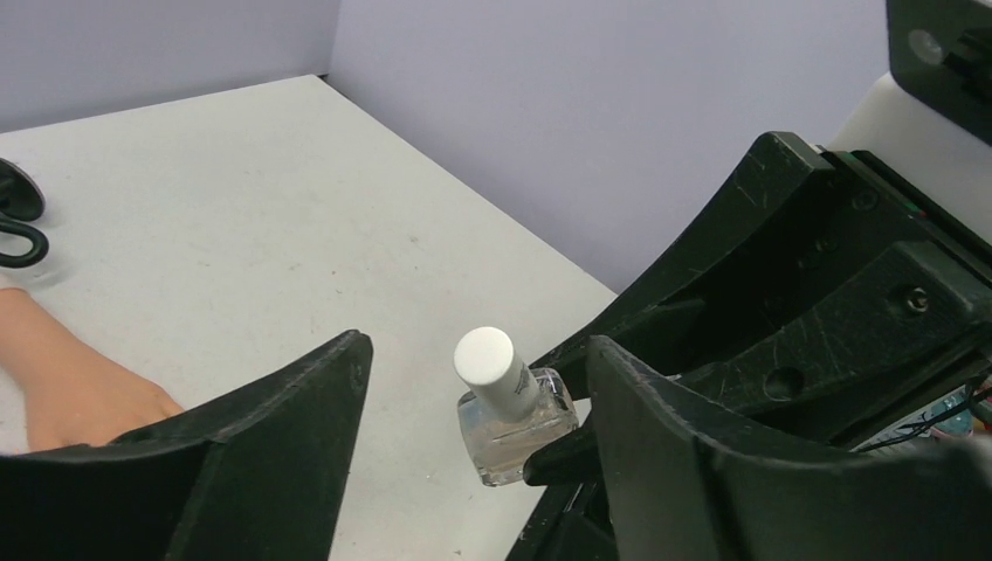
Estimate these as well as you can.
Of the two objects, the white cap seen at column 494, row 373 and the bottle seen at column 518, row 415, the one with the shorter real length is the white cap.
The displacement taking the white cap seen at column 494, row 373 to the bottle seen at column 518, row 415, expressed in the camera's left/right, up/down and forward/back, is 0.007 metres right, 0.015 metres down and 0.019 metres forward.
